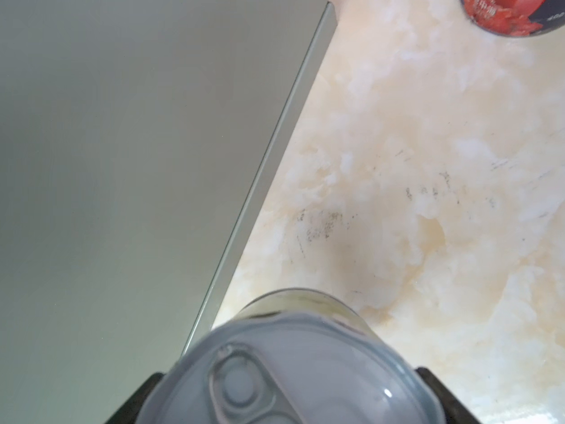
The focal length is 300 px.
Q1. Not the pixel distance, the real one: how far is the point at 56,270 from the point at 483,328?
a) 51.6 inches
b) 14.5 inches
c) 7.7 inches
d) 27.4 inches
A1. c) 7.7 inches

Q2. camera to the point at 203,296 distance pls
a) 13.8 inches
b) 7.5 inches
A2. b) 7.5 inches

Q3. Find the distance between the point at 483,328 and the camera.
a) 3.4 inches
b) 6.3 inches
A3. b) 6.3 inches

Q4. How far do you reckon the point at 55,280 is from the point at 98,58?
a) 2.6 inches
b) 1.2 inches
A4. a) 2.6 inches

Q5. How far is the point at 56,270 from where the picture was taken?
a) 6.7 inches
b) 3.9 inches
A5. b) 3.9 inches

